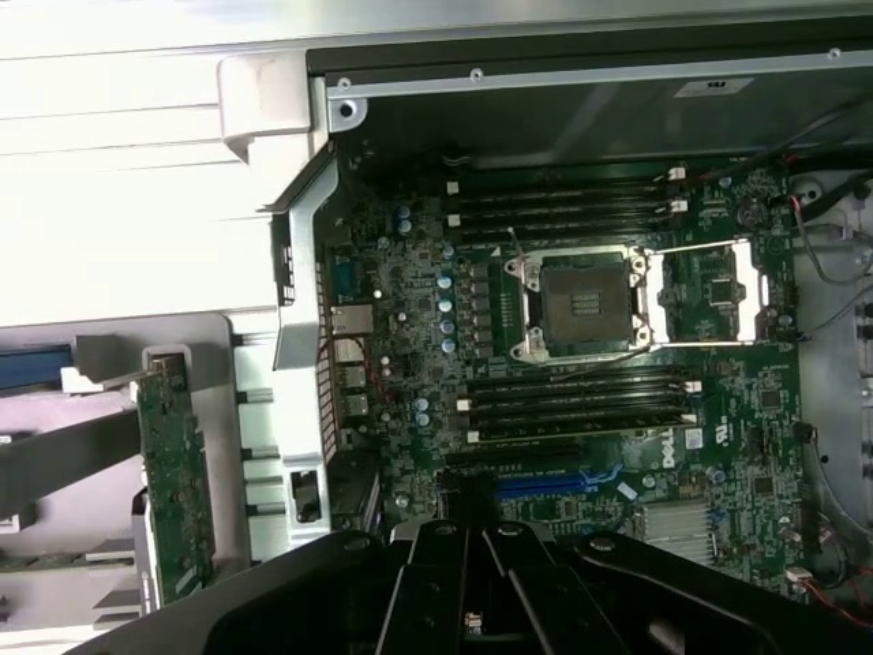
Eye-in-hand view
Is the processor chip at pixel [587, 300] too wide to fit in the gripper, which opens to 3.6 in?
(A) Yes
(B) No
B

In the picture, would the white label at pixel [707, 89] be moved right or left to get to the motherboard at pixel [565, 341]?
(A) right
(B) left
B

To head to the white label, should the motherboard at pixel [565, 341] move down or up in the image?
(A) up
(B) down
A

